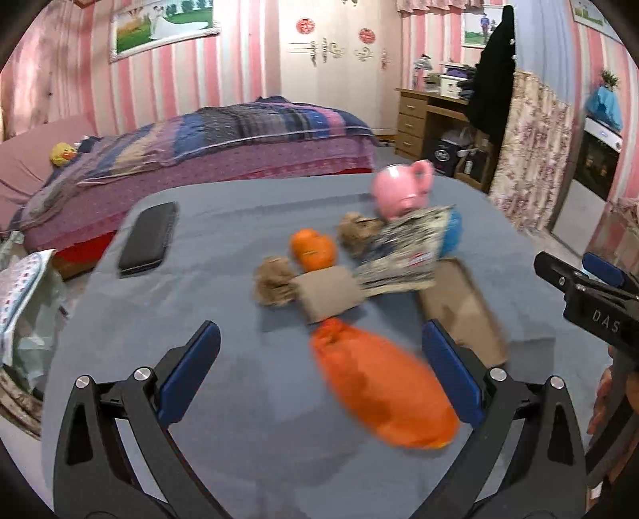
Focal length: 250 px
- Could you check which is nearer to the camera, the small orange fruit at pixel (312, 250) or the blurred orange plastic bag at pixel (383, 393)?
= blurred orange plastic bag
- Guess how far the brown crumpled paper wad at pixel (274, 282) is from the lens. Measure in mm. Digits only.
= 220
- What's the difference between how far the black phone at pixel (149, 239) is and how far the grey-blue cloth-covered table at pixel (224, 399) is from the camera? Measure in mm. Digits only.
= 136
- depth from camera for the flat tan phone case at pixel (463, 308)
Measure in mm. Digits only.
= 223
